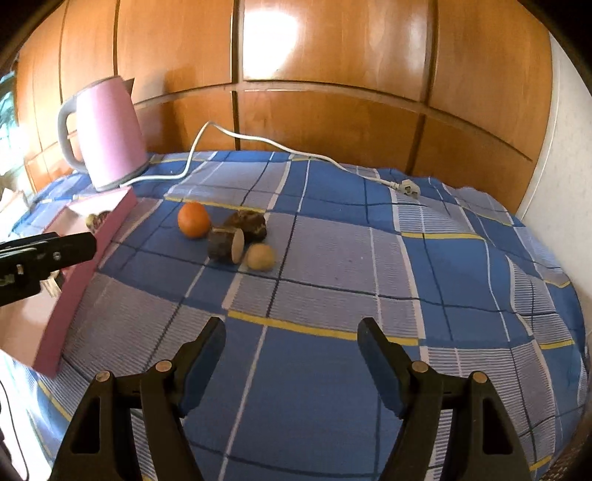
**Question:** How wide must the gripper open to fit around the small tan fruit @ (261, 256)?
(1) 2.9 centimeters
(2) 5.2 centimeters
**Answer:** (1) 2.9 centimeters

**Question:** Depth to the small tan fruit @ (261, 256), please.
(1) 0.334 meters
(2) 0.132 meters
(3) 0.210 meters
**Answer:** (3) 0.210 meters

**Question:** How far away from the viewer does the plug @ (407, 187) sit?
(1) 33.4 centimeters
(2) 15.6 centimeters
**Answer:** (1) 33.4 centimeters

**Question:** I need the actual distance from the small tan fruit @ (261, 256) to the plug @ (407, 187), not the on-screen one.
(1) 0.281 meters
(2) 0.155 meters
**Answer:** (1) 0.281 meters

